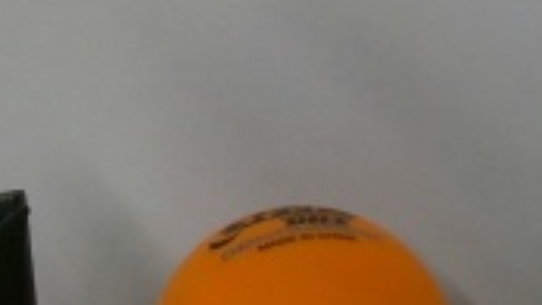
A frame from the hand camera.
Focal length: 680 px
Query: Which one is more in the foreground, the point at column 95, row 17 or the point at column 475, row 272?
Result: the point at column 475, row 272
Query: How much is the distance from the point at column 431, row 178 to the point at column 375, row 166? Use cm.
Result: roughly 1.0 cm
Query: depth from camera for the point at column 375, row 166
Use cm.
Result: roughly 12.0 cm
